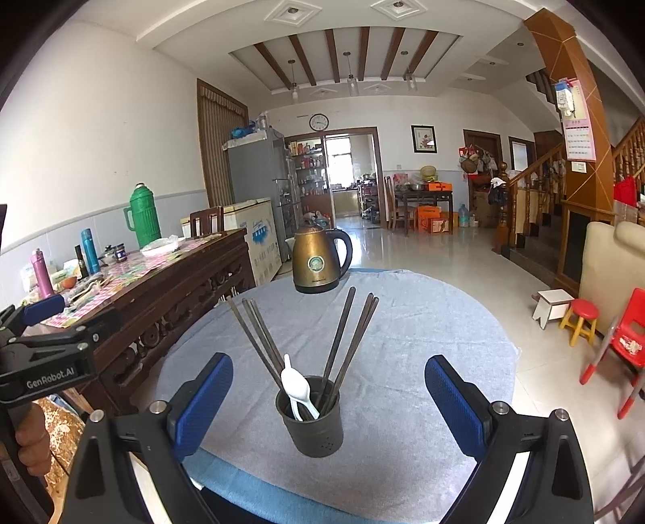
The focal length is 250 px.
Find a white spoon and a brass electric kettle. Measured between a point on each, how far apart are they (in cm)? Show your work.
White spoon: at (296, 386), depth ~ 29.0 cm
Brass electric kettle: at (319, 271), depth ~ 78.9 cm
Offset in the image plane ~ 16.8 cm
Depth offset = 78.9 - 29.0 = 49.9 cm
Straight-line distance = sqrt(offset in the image plane**2 + depth offset**2) = sqrt(16.8**2 + 49.9**2) = 52.7 cm
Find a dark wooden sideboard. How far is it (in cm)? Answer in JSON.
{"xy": [162, 304], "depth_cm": 57.9}
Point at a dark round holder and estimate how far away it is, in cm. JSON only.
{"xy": [317, 439], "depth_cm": 26.8}
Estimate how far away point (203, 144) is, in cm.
223.4
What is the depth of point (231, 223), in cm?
178.4
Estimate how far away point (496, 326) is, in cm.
50.0
